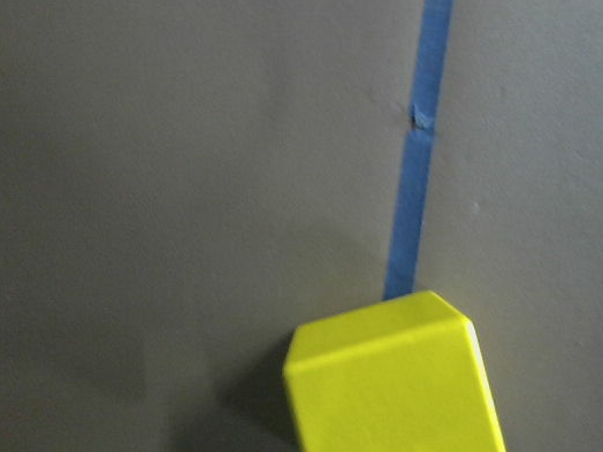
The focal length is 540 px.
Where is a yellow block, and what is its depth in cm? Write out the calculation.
Location: (386, 376)
Opposite edges: (294, 414), (482, 366)
Apparent size = sqrt((482 - 294)^2 + (414 - 366)^2) = 194 px
True size ≈ 4.8 cm
Depth = focal length * true size / apparent size = 540 * 4.8 / 194 = 13.4 cm
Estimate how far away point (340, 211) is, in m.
0.182
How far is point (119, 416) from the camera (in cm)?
17.5
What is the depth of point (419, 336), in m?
0.133
